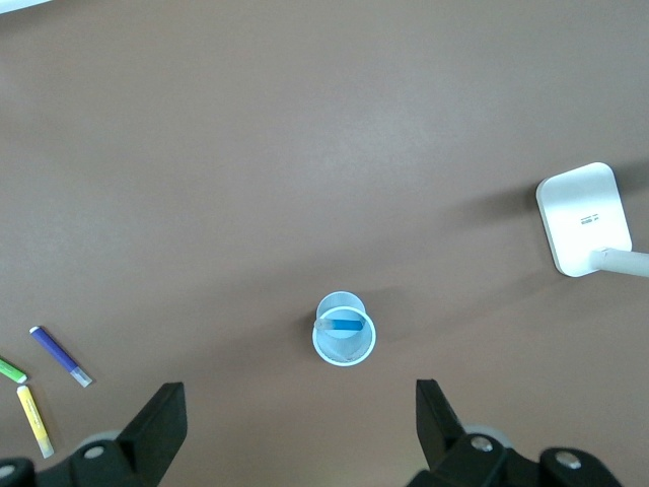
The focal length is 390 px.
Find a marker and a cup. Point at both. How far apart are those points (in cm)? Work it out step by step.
Marker: at (39, 334), depth ~ 65.2 cm
Cup: at (341, 347), depth ~ 62.3 cm
Offset in the image plane ~ 50.6 cm
Depth offset = 65.2 - 62.3 = 2.9 cm
Total distance = sqrt(offset in the image plane**2 + depth offset**2) = sqrt(50.6**2 + 2.9**2) = 50.7 cm
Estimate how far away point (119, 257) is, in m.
0.650
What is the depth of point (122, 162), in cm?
63.4
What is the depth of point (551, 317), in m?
0.661
